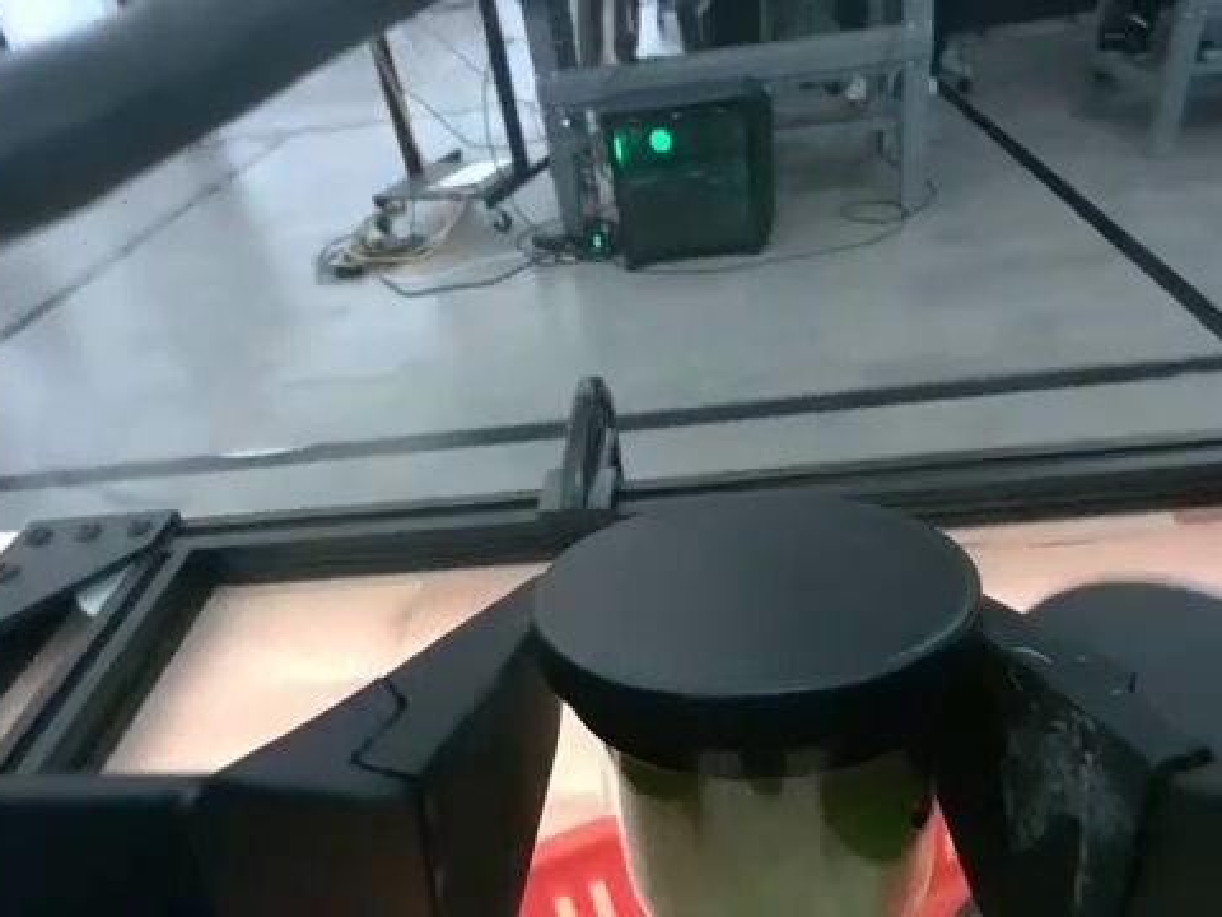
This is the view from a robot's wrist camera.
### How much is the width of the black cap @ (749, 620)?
4.2 cm

